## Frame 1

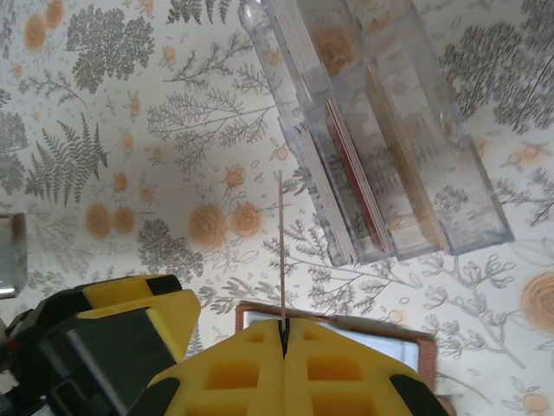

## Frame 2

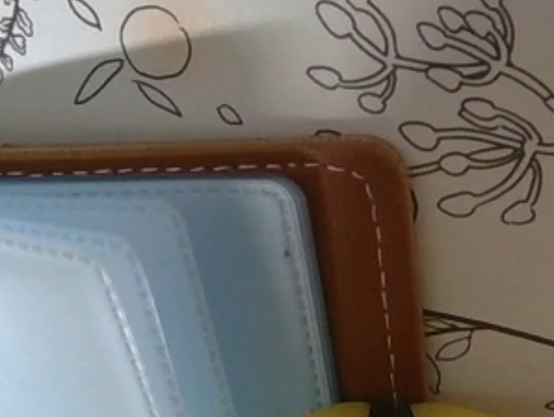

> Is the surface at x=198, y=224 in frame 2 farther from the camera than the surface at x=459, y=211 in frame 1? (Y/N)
N
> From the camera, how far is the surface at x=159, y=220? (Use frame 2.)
8.7cm
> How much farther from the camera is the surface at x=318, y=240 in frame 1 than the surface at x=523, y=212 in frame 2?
18.5cm
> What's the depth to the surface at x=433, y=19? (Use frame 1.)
21.9cm
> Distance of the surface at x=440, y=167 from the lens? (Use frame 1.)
22.3cm
